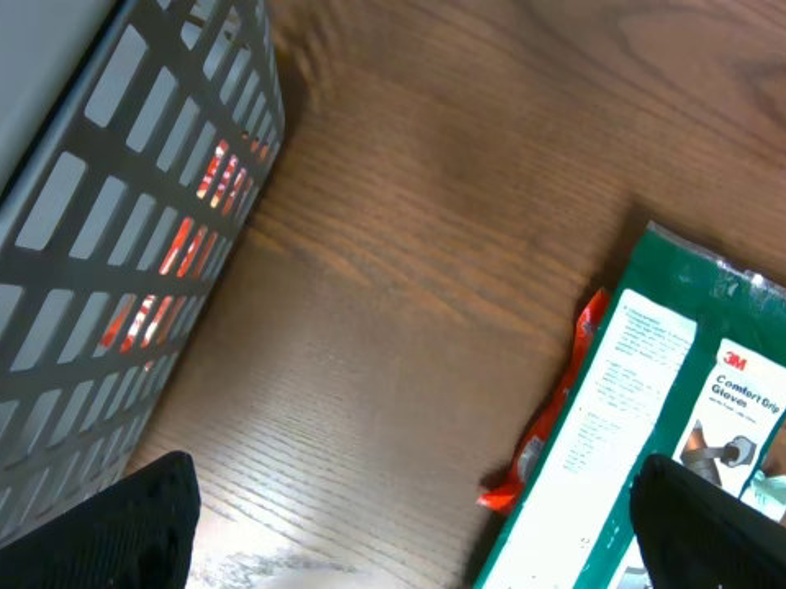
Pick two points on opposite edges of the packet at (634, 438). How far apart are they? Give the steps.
Physical size ≈ 12.4 cm
Edges: (567, 406), (742, 491)
Size in pixels = √((742 - 567)² + (491 - 406)²) = 195 px
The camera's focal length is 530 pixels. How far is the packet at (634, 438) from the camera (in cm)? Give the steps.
Depth = focal length · physical size / size in pixels = 530 · 12.4 / 195 = 33.7 cm
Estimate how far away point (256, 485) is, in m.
0.360
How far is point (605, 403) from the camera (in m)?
0.324
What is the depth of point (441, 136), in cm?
37.9
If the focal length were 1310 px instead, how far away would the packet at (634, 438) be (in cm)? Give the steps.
Depth = focal length · physical size / size in pixels = 1310 · 12.4 / 195 = 83.3 cm
